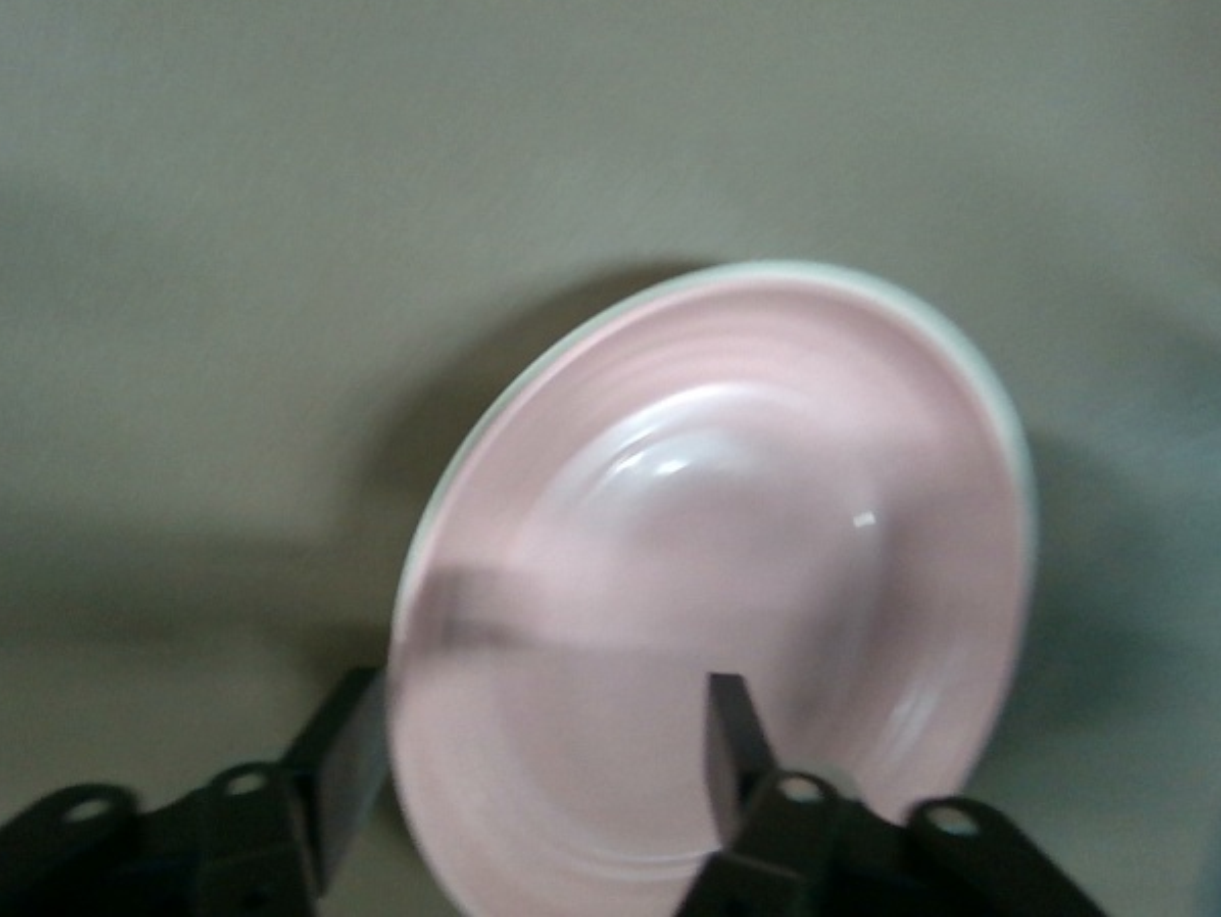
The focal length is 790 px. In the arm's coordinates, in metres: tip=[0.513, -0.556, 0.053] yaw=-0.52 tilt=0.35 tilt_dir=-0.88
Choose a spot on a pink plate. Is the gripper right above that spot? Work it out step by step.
Pink plate: at (758, 476)
Going straight down, the gripper lands at: (503, 652)
Error right in the image ≈ 0.073 m
Error up in the image ≈ 0.038 m
Image right, in the arm's axes = (cos(yaw), sin(yaw)) = (cos(-0.52), sin(-0.52)) = (0.868, -0.497)
Image up, in the arm's axes = (-sin(yaw), cos(yaw)) = (0.497, 0.868)
Move = error right * image right + error up * image up = 0.073 * (0.868, -0.497) + 0.038 * (0.497, 0.868) = (0.082, -0.003) m
Target = tip + move = (0.513, -0.556) + (0.082, -0.003) = (0.595, -0.559) m
Distance to move = sqrt(0.082^2 + (-0.003)^2) = 0.082 m
Lined up (within 0.02 m)? 0.082 >= 0.02, so no
